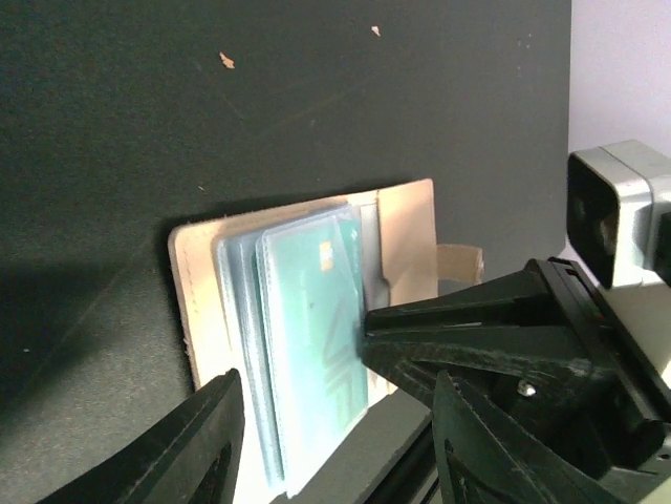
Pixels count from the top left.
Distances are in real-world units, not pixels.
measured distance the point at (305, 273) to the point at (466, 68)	21.3 cm
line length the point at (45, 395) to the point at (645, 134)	71.9 cm
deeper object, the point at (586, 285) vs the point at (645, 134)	The point at (645, 134)
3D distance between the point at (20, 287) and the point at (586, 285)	20.2 cm
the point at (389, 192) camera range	19.3 cm
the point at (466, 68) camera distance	27.6 cm
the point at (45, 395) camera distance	9.5 cm
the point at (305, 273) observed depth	14.2 cm
